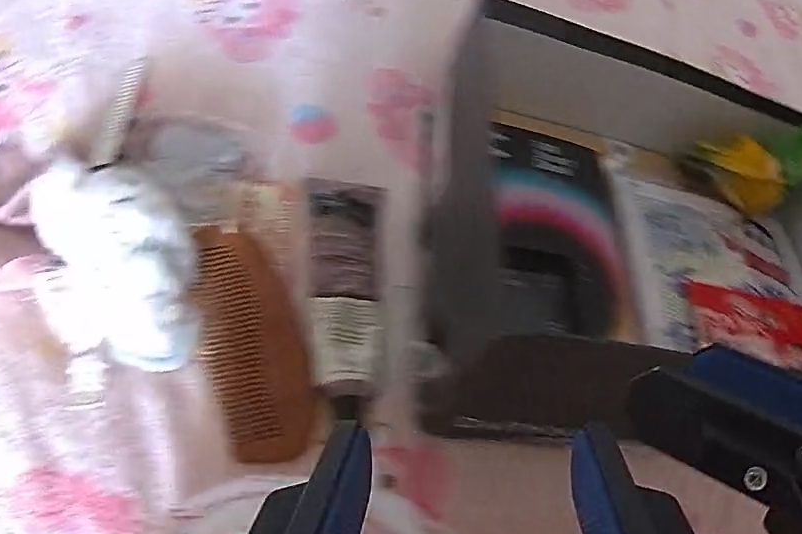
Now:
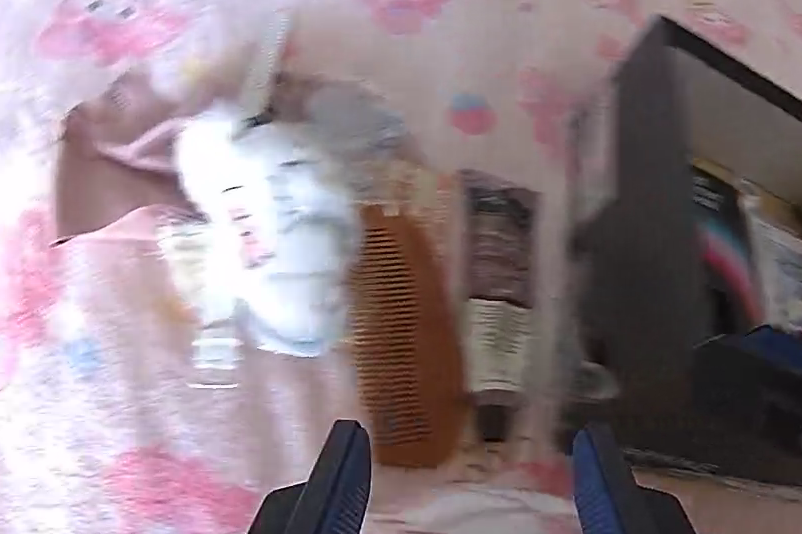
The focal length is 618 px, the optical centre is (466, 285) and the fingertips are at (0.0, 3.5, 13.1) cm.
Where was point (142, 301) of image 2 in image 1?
[25, 342]
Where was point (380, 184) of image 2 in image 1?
[222, 206]
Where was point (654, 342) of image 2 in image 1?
[495, 318]
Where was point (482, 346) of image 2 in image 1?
[327, 341]
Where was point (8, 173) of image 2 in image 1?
out of view
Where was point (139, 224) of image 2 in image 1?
[17, 275]
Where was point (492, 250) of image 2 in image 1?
[332, 250]
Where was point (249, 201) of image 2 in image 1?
[93, 240]
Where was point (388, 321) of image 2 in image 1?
[236, 330]
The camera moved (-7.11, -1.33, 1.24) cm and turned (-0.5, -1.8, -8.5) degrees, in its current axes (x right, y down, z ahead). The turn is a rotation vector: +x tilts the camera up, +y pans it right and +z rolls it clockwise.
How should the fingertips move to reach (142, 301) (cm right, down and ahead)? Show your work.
Match in image 1: (25, 342)
Lens distortion: too large to triangulate
Depth ≈ 24.6 cm
Right of the camera ≈ -14.3 cm
Down from the camera ≈ 0.7 cm
Offset = (right, down, depth) − fingertips = (-14.3, 0.7, 24.6) − (0.0, 3.5, 13.1) = (-14.3, -2.8, 11.5) cm
Between the fingers? no
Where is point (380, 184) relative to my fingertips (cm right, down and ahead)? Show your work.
Match in image 1: (222, 206)
Lens distortion: too large to triangulate
Depth ≈ 31.2 cm
Right of the camera = (x − centre x) × depth ÷ focal length = (380 − 466) × 31.2 ÷ 618 = -4.3 cm
Down from the camera = (y − centre y) × depth ÷ focal length = (184 − 285) × 31.2 ÷ 618 = -5.1 cm
Offset = (right, down, depth) − fingertips = (-4.3, -5.1, 31.2) − (0.0, 3.5, 13.1) = (-4.3, -8.6, 18.1) cm
Between the fingers? no
